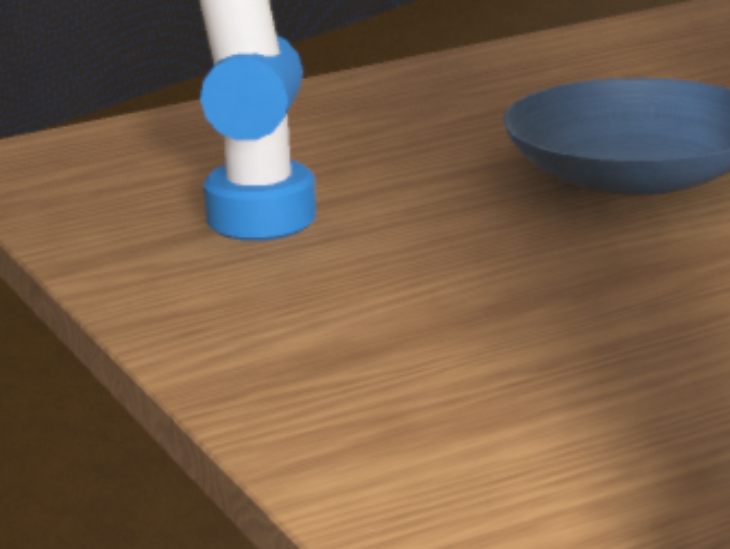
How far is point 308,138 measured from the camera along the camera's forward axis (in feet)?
4.539

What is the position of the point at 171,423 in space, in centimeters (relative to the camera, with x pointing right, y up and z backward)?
(-10.5, -8.1, -96.8)

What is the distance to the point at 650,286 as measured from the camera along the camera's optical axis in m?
1.100

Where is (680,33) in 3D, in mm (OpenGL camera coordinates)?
(280, 214, -1607)

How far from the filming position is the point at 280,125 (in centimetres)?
118.1

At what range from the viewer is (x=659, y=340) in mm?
1029

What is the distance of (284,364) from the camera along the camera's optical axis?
101.7 cm

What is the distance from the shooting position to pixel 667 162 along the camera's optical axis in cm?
118.0

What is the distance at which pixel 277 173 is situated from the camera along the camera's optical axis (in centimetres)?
119.1

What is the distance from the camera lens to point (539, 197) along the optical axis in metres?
1.246

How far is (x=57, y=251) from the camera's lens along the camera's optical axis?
1188mm

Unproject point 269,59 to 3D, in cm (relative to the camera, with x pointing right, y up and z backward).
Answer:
(-6.2, 13.9, -115.5)
